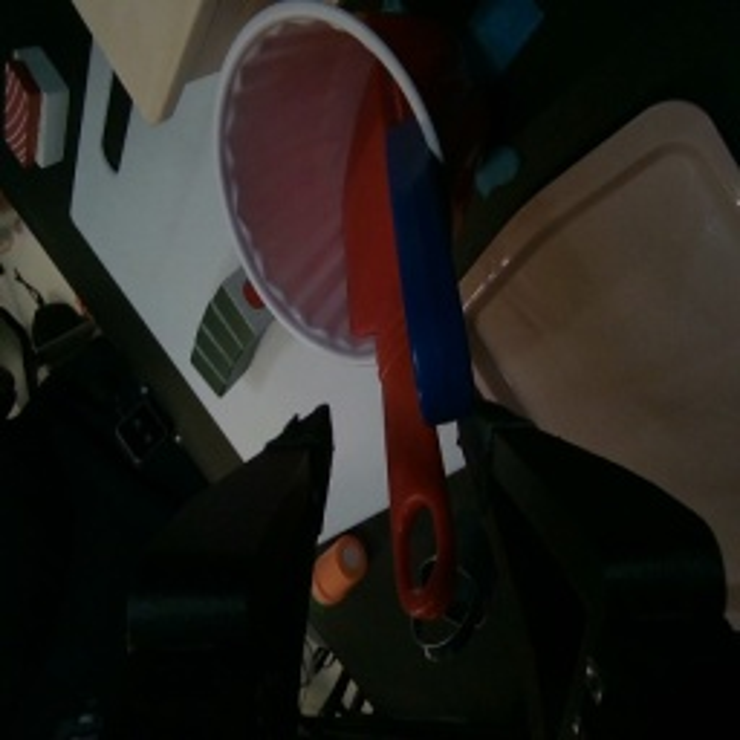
**Question:** Compute the norm of the vector from the spot at pixel 625,229 to the spot at pixel 287,62. I need it in centimetres.
**Answer:** 16.7 cm

**Question:** From the camera, how far is the spot at pixel 524,62? I need it in centimetres.
**Answer:** 21.4 cm

**Question:** The spot at pixel 625,229 is how far from the camera? I need it in centimetres.
**Answer:** 21.9 cm

**Question:** how far away is the spot at pixel 325,218 from the camera in this shot
I need it in centimetres.
**Answer:** 22.5 cm

**Question:** how far apart the spot at pixel 325,218 and the spot at pixel 524,62
I need it in centimetres.
**Answer:** 11.1 cm

**Question:** Along the camera's depth axis, how much farther is the spot at pixel 206,342 than the spot at pixel 287,62? I need it in centimetres.
**Answer:** 17.8 cm

